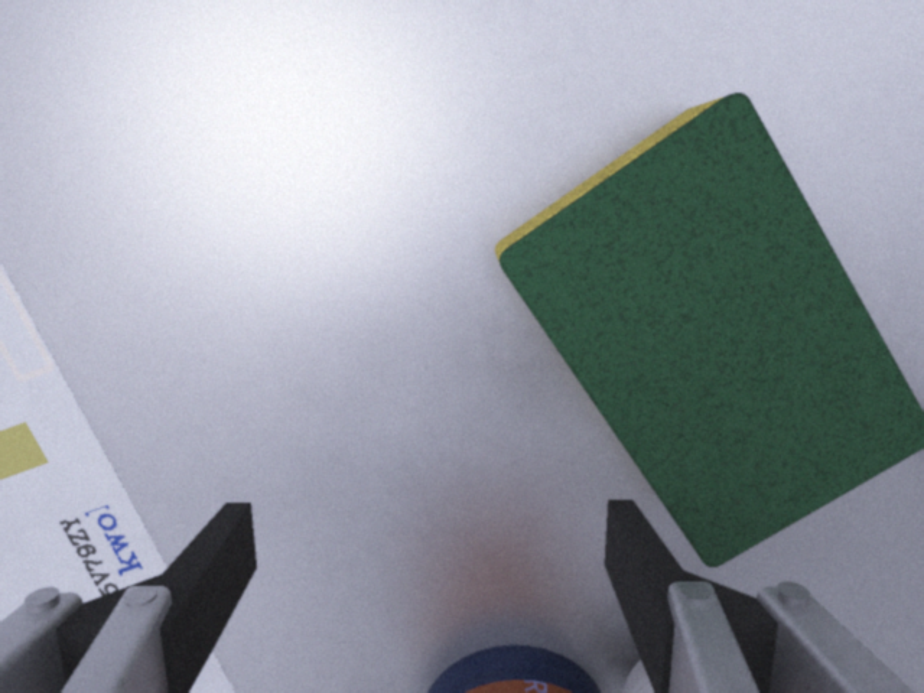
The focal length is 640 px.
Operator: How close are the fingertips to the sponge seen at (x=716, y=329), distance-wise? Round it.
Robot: 8 cm.
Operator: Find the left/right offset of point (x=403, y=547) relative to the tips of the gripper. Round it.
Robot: Left: 1 cm.
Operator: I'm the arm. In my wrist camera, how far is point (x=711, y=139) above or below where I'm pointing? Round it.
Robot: Up: 8 cm.
